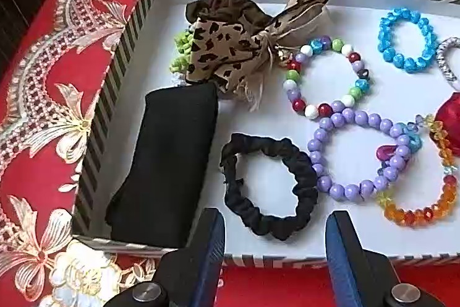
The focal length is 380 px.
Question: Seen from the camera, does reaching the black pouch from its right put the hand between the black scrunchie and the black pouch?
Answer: Yes.

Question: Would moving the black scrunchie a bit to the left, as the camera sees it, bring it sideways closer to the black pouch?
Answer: Yes.

